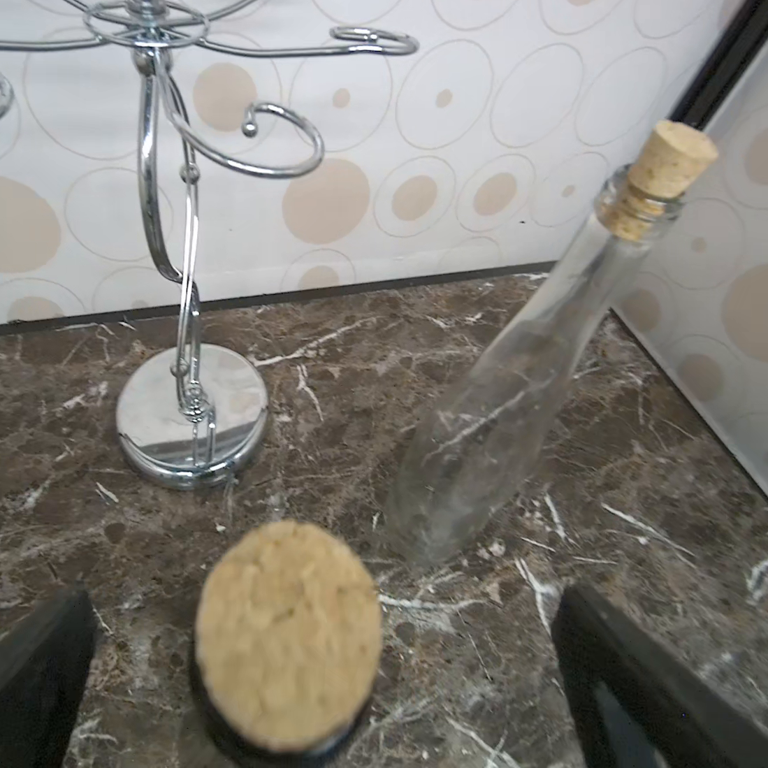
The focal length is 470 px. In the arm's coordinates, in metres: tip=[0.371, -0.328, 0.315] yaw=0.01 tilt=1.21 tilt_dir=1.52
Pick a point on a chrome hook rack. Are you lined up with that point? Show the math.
Chrome hook rack: at (193, 437)
Where the gripper would land if lowered vertically: (255, 743)
Gap right in the picture ≈ -0.075 m
Gap up in the picture ≈ 0.202 m
Picture right, in the arm's axes = (cos(yaw), sin(yaw)) = (cos(0.01), sin(0.01)) = (1.000, 0.010)
Picture up, in the arm's axes = (-sin(yaw), cos(yaw)) = (-0.010, 1.000)
Move = gap right × picture right + gap up × picture up = -0.075 × (1.000, 0.010) + 0.202 × (-0.010, 1.000) = (-0.077, 0.201) m
Target = tip + move = (0.371, -0.328) + (-0.077, 0.201) = (0.294, -0.127) m
Distance to move = √((-0.077)² + 0.201²) = 0.215 m
Lined up (within 0.02 m)? 0.215 ≥ 0.02, so no
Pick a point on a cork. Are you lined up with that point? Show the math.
Cork: at (677, 154)
Where the gripper would land if lowered vertically: (255, 743)
Gap right in the picture ≈ 0.117 m
Gap up in the picture ≈ 0.126 m
Picture right, in the arm's axes = (cos(yaw), sin(yaw)) = (cos(0.01), sin(0.01)) = (1.000, 0.010)
Picture up, in the arm's axes = (-sin(yaw), cos(yaw)) = (-0.010, 1.000)
Move = gap right × picture right + gap up × picture up = 0.117 × (1.000, 0.010) + 0.126 × (-0.010, 1.000) = (0.116, 0.127) m
Target = tip + move = (0.371, -0.328) + (0.116, 0.127) = (0.487, -0.201) m
Distance to move = √(0.116² + 0.127²) = 0.172 m
Lined up (within 0.02 m)? 0.172 ≥ 0.02, so no
